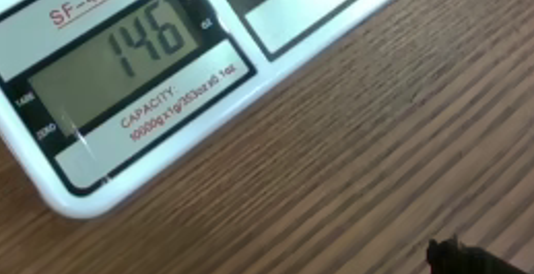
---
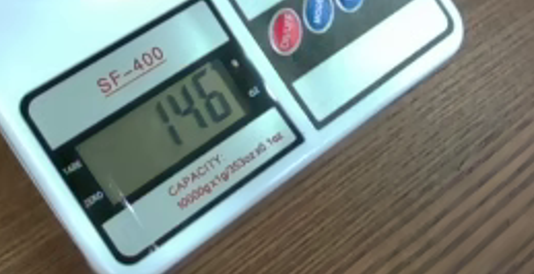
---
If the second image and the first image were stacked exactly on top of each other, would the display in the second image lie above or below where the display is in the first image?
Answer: below
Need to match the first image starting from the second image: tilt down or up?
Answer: down
